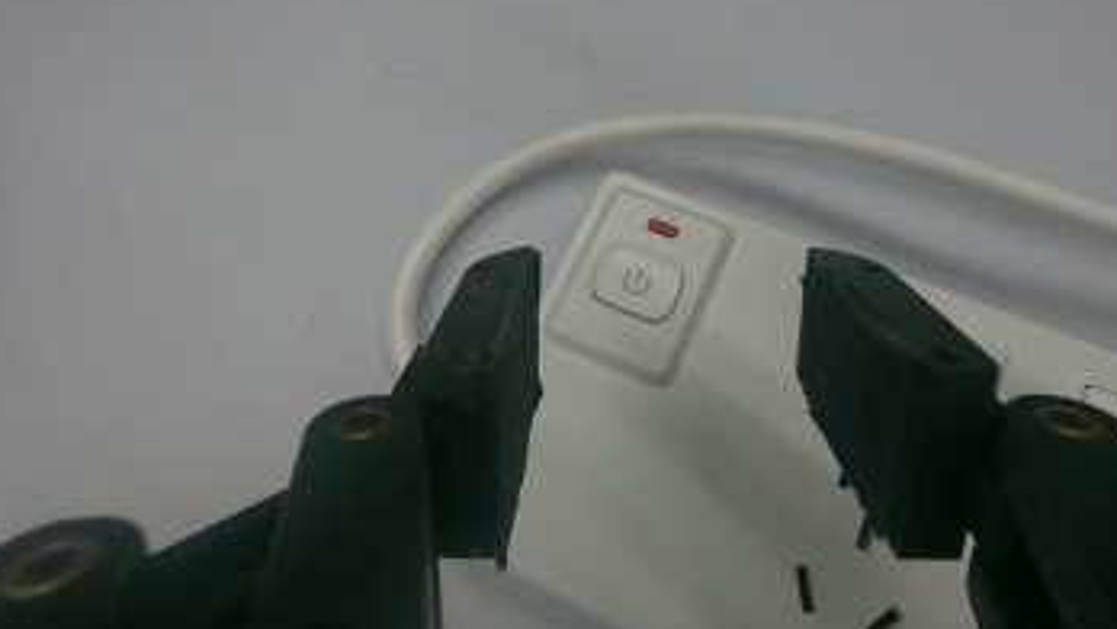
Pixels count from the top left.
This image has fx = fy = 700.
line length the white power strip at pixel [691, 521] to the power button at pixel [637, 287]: 5 cm
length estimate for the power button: 2 cm
